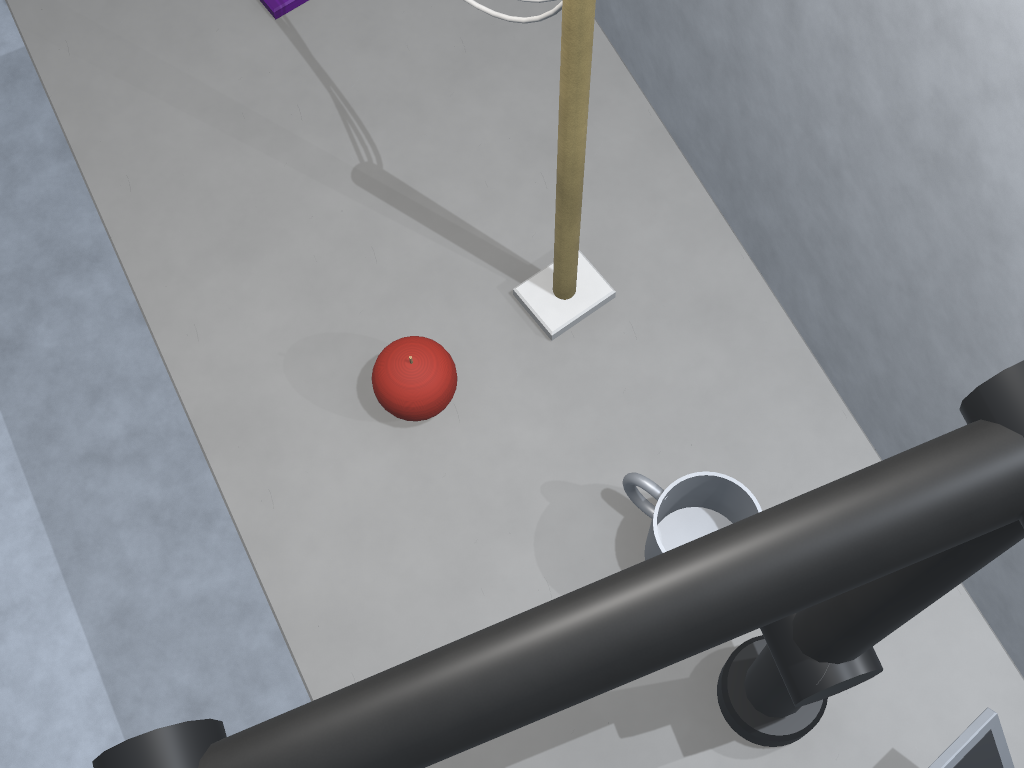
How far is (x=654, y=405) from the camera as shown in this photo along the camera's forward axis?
3.837 feet

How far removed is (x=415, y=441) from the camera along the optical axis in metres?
1.159

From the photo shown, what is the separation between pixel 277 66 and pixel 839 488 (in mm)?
879

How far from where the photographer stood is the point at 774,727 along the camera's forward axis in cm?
102.7

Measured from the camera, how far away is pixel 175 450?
192.1 centimetres

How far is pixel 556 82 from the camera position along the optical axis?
51.31 inches

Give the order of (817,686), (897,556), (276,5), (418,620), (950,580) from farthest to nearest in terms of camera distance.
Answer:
(276,5), (418,620), (817,686), (950,580), (897,556)

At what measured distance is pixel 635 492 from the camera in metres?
1.103

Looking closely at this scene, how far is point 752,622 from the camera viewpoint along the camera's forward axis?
1.964ft

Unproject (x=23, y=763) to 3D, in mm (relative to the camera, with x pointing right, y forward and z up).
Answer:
(-632, 1753, -491)

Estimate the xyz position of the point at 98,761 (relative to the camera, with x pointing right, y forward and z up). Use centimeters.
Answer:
(-19.0, 62.2, -17.3)

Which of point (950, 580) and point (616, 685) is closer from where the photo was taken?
point (616, 685)

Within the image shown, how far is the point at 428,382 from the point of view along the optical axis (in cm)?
111.4

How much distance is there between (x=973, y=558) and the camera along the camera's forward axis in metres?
0.676

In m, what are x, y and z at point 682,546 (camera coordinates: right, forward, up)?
(0.077, 0.613, -0.074)

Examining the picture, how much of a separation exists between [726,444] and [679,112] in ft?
2.344

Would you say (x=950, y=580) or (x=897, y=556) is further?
(x=950, y=580)

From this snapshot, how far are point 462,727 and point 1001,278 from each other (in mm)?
796

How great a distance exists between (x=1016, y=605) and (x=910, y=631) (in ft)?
1.414

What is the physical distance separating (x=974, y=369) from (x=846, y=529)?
2.610 feet

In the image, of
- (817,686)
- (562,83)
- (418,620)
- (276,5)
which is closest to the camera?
(817,686)

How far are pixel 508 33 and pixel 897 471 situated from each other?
842 mm

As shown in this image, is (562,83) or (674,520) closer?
(562,83)
